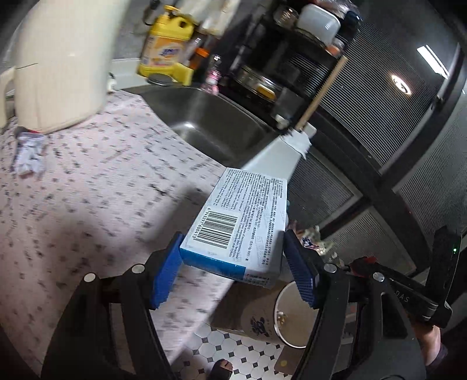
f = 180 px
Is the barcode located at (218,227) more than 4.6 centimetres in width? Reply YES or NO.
NO
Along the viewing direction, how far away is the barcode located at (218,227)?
11.7 centimetres
